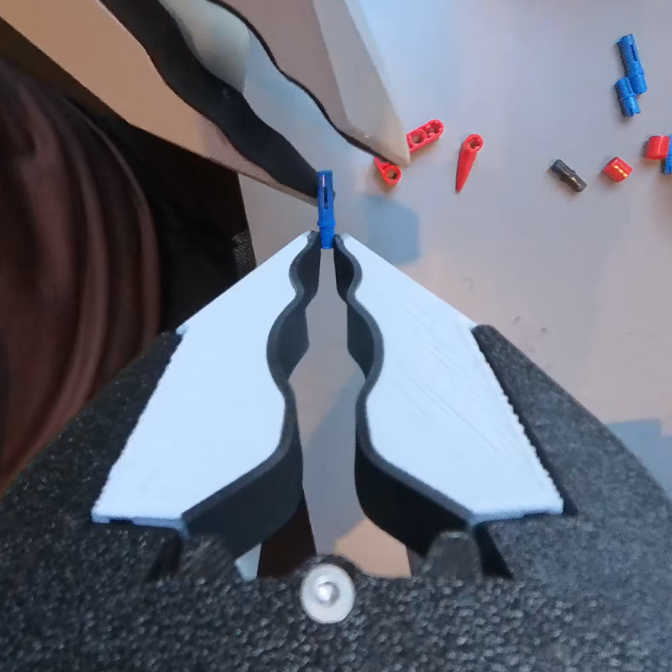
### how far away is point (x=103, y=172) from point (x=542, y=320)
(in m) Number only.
0.249

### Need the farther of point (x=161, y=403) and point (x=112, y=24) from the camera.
point (x=112, y=24)

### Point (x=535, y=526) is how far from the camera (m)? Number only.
0.066

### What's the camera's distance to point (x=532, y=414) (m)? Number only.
0.081

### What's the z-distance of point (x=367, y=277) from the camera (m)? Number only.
0.113

